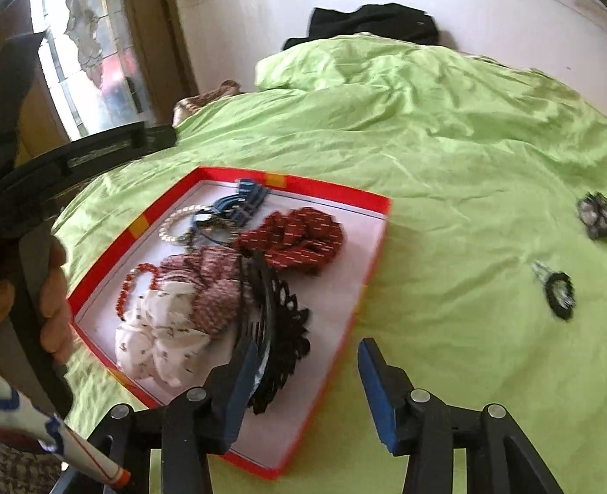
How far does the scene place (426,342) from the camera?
0.182 m

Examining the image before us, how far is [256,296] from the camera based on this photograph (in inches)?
7.62

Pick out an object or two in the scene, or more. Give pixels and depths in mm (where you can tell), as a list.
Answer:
- black lace headband (287, 335)
- red scrunchie (298, 237): 222 mm
- red-rimmed white tray (368, 274): 216 mm
- checked scrunchie (211, 279): 200 mm
- white scrunchie (159, 340): 154 mm

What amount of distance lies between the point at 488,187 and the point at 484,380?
0.279 meters

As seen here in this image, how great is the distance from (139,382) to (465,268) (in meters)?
0.312

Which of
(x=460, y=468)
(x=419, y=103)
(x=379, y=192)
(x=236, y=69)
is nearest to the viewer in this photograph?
(x=460, y=468)

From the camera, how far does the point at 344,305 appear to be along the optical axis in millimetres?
209

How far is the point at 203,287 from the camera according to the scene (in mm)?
195

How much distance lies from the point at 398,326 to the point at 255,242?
13.6 cm

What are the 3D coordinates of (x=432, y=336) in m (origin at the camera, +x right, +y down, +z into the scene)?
(0.102, 0.068, 0.184)

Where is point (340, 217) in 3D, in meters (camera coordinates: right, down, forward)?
(0.039, -0.031, 0.280)

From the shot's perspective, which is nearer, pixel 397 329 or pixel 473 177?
pixel 397 329

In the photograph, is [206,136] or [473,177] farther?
[206,136]

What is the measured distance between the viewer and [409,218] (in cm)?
28.1

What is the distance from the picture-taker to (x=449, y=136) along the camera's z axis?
0.412 m

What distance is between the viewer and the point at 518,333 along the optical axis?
0.167m

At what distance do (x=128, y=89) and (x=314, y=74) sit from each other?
0.757m

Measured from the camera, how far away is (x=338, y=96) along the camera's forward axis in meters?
0.453
